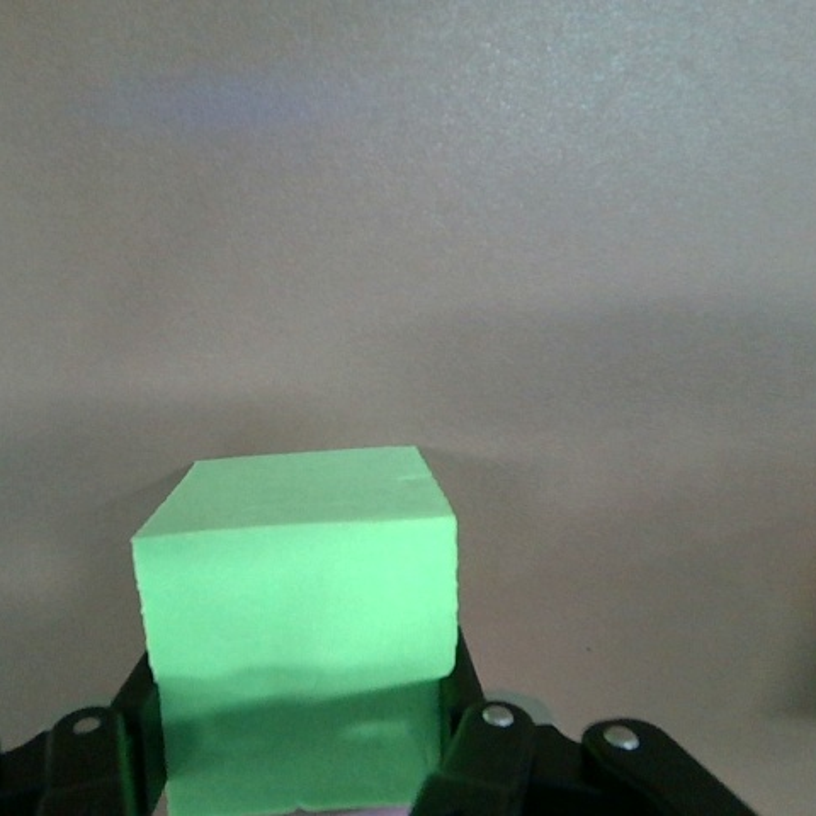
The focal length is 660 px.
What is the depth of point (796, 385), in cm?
18.3
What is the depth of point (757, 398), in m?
0.184
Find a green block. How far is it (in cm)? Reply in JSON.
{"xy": [294, 573], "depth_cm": 11.8}
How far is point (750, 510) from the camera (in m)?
0.192
